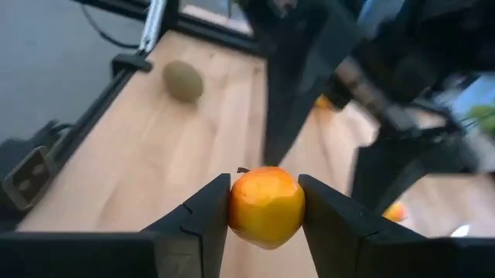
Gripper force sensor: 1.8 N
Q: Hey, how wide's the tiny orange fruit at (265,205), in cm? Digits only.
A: 2.7
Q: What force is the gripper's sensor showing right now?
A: The gripper force sensor reads 1.8 N.
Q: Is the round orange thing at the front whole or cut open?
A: It looks whole.
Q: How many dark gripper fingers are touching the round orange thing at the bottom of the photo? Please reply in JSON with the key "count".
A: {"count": 2}
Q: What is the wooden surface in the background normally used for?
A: It looks like a tabletop, which is normally used for putting things on or working at.
